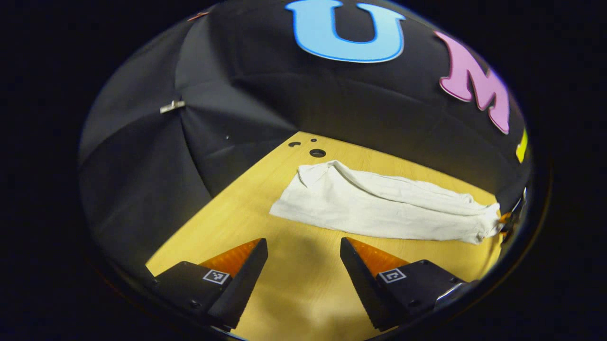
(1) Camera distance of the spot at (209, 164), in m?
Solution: About 0.579 m
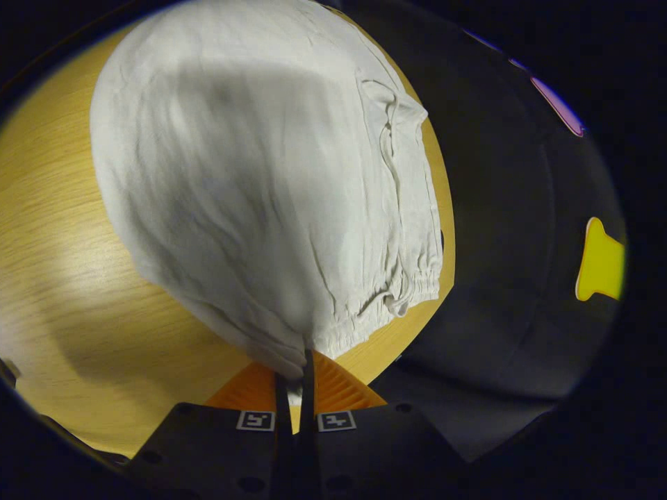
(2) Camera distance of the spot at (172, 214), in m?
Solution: About 0.077 m
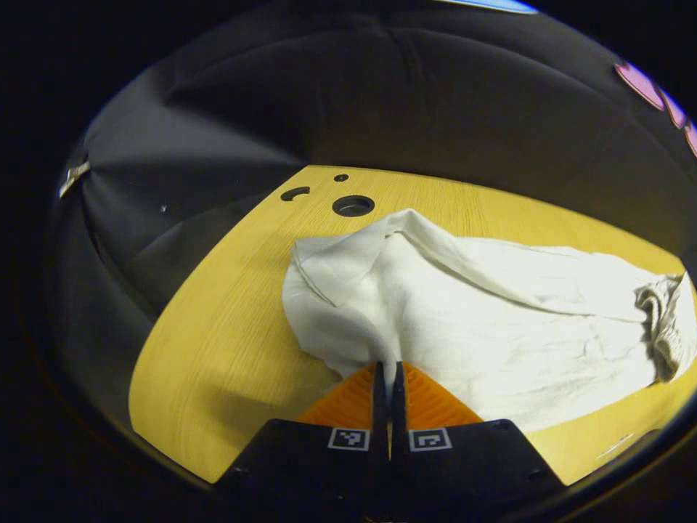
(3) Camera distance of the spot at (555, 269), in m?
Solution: About 0.170 m
